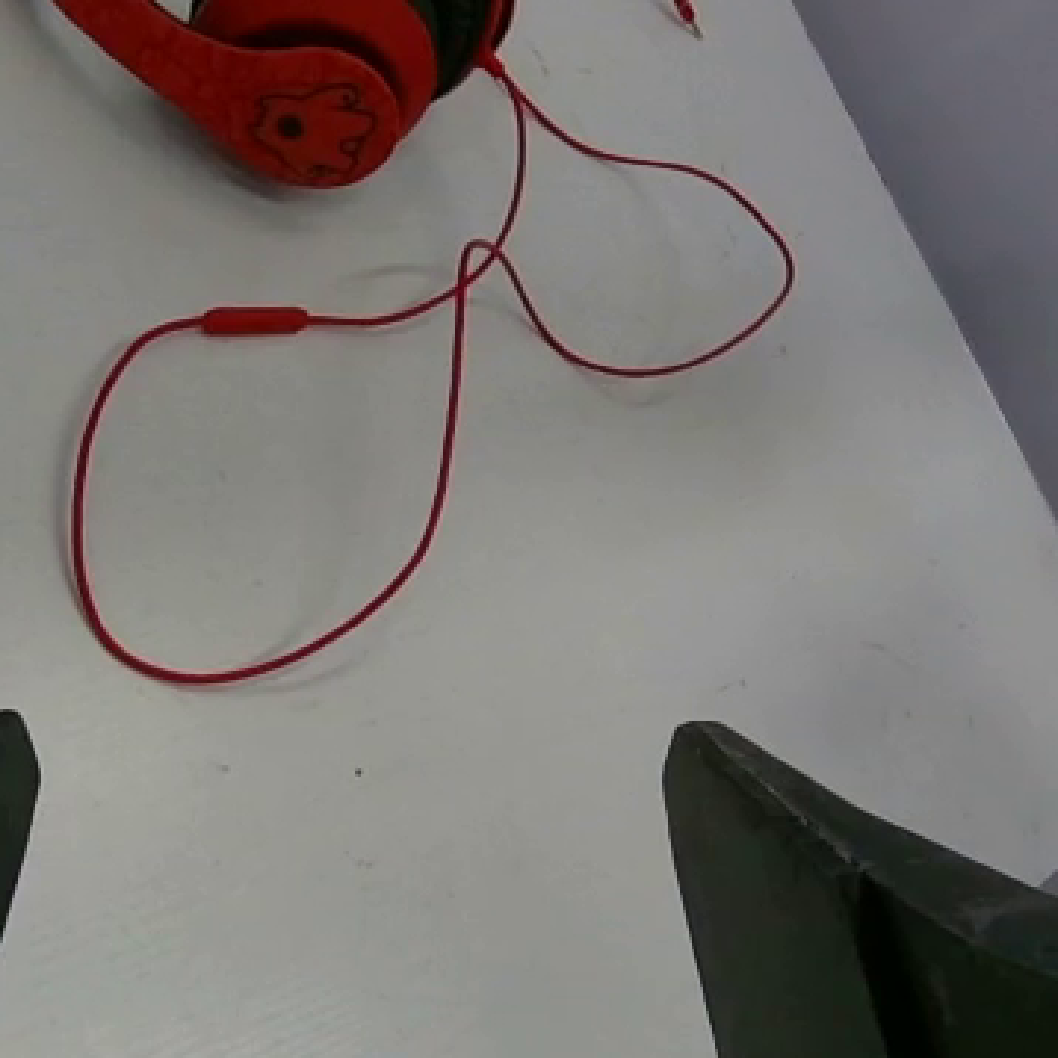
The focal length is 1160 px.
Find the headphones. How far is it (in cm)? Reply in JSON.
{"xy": [338, 19], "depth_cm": 37.6}
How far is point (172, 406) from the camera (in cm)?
38.1
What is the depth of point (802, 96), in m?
0.683
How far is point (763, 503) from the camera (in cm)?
53.7
